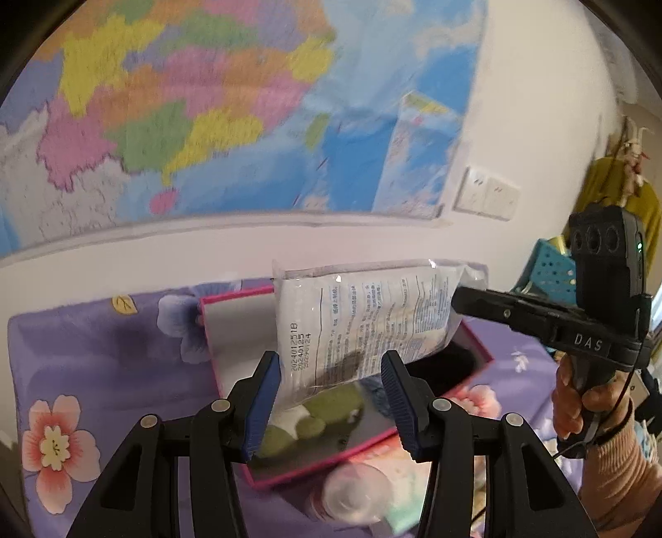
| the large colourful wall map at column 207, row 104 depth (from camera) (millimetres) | 182 |
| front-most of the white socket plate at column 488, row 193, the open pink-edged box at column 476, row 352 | open pink-edged box |
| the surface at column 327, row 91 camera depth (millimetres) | 219 |
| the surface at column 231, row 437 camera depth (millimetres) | 64 |
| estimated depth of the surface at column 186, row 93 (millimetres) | 164 |
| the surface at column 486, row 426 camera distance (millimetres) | 64 |
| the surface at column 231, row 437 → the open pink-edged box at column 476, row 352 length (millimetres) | 295 |
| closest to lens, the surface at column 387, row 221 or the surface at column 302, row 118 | surface at column 302, row 118 |
